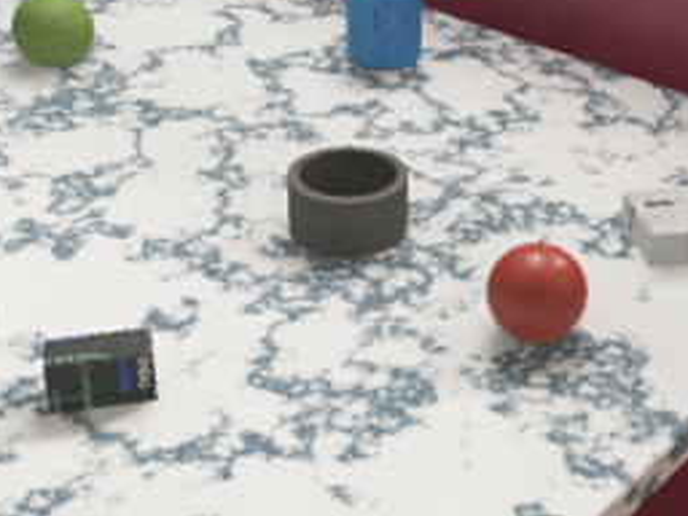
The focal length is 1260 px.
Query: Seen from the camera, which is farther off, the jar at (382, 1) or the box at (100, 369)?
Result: the jar
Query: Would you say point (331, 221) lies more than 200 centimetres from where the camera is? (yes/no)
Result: no
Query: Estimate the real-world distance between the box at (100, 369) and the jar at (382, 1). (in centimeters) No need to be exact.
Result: 55 centimetres
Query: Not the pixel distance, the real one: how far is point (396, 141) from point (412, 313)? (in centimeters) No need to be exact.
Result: 27 centimetres
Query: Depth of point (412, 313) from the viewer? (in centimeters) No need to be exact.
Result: 89 centimetres
